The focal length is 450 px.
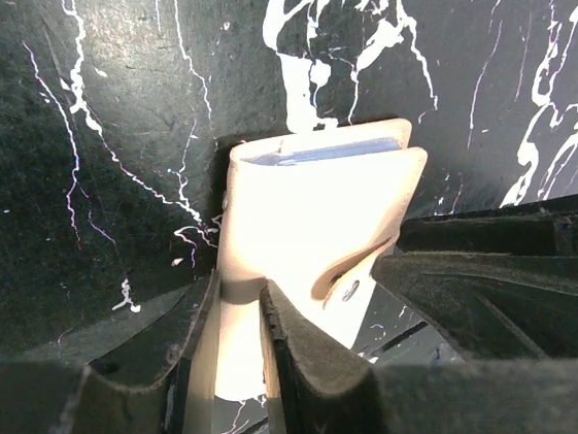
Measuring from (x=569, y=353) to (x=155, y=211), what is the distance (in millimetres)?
129

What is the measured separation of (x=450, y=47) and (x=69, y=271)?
0.148 m

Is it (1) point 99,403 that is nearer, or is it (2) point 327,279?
(1) point 99,403

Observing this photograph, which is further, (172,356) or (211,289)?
(211,289)

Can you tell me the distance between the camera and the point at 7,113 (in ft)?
0.298

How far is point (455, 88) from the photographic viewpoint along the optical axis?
7.08 inches

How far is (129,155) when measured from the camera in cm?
11.3

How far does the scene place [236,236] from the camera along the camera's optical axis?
0.135 metres

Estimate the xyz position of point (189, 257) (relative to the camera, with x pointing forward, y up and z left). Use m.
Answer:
(0.144, -0.013, 0.033)

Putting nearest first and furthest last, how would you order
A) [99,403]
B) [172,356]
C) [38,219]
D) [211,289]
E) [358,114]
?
[99,403], [172,356], [38,219], [211,289], [358,114]

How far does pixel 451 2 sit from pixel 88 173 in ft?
0.419

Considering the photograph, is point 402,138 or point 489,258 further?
point 402,138

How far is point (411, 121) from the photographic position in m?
0.174

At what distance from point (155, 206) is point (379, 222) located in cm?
8.2

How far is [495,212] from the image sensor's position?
0.163 metres

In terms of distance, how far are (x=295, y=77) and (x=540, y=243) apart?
0.315ft

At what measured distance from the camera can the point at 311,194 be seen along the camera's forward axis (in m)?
0.139

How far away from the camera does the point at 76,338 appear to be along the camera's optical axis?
134 millimetres

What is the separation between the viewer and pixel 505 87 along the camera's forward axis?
0.655ft

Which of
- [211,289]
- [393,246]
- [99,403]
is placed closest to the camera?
[99,403]

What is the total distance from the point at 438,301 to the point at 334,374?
0.098 metres

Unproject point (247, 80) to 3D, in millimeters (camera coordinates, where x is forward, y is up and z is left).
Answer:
(123, 37, 11)

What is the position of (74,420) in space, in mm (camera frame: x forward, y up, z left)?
(35, -17, 18)
